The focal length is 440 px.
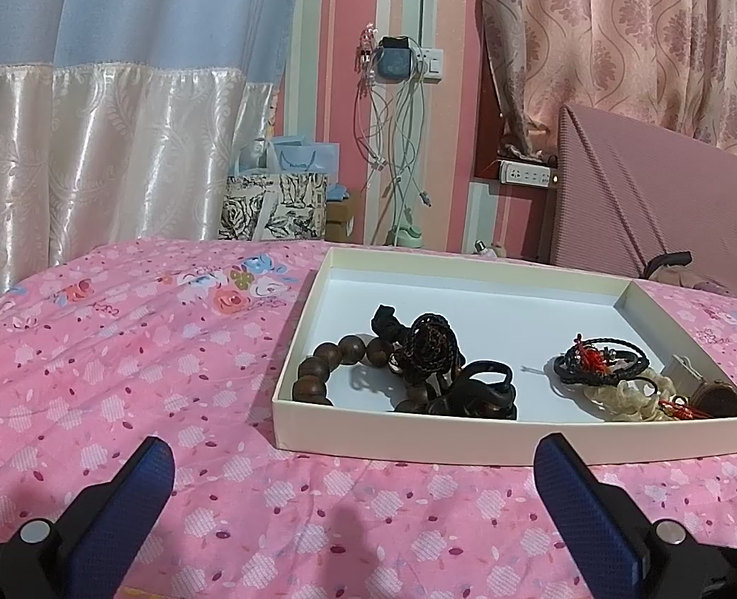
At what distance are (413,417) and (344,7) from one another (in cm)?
115.3

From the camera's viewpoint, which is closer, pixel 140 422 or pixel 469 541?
pixel 469 541

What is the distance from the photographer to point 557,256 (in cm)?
108.8

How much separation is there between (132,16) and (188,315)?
1.298ft

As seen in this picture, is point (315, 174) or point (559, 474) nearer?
point (559, 474)

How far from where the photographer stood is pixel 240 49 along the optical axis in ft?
1.931

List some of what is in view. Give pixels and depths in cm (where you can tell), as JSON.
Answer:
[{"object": "bedspread", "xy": [67, 377], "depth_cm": 23.0}, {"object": "shallow cream box", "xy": [393, 433], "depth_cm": 20.7}, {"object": "cream lace scrunchie", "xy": [623, 398]}, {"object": "pink headboard", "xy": [706, 206], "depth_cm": 103.4}, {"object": "red knot", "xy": [599, 358], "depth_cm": 27.1}, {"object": "brown wooden bead bracelet", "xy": [326, 366]}]

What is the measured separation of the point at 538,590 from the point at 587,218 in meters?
1.099

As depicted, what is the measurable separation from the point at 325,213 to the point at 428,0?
2.237 feet

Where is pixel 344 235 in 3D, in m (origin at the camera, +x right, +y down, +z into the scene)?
(-0.056, -0.148, 1.006)

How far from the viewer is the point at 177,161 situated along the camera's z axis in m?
0.591

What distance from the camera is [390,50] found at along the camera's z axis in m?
1.015

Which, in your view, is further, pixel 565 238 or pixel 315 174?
pixel 565 238

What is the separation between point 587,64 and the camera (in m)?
0.978

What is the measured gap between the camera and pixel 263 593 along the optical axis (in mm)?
139

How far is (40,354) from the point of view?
25.5cm

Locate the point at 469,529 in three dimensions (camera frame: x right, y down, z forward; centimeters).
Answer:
(4.7, 10.4, 17.7)

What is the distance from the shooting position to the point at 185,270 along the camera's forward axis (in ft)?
1.356
